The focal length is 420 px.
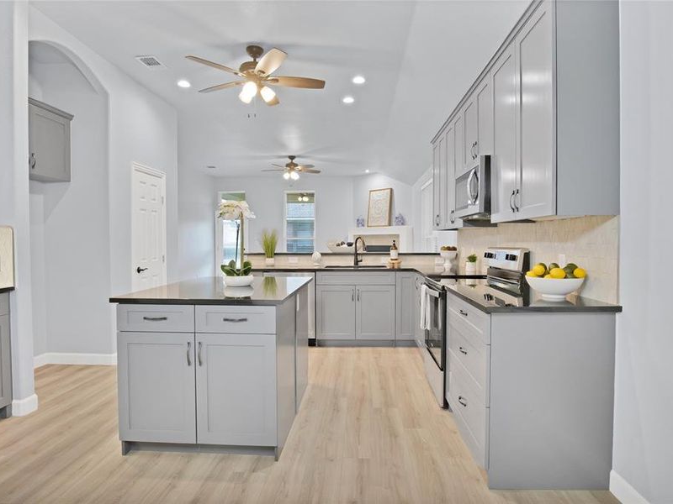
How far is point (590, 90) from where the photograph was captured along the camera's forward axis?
1.90 meters

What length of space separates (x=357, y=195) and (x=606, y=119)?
827 centimetres

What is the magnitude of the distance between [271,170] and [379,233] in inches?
108

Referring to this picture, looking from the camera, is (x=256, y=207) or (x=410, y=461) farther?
(x=256, y=207)

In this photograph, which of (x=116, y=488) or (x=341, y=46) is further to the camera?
(x=341, y=46)

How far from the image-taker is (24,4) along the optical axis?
2962 mm

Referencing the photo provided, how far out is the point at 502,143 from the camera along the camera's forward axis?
2.50 meters

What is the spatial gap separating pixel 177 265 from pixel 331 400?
9.86ft

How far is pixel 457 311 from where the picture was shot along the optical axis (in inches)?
103

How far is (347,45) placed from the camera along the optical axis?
3.56m

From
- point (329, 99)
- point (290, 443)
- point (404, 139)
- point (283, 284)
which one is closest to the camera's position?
point (290, 443)

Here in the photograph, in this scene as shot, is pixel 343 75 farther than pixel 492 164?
Yes

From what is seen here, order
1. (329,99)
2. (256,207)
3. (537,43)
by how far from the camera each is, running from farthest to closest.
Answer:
1. (256,207)
2. (329,99)
3. (537,43)

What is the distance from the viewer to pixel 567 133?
189 cm

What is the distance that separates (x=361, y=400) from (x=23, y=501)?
202 centimetres

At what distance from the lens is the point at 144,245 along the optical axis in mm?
4550

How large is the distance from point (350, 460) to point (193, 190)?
817 centimetres

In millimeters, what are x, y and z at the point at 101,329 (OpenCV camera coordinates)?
(-2282, 756, 4148)

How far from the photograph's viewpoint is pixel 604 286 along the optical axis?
207cm

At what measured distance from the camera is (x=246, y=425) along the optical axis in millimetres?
2298

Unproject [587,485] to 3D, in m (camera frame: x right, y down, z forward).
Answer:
(1.20, 1.11, 1.99)

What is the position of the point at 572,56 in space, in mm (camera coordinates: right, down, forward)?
(1062, -880, 1882)

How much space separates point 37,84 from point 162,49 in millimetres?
1429
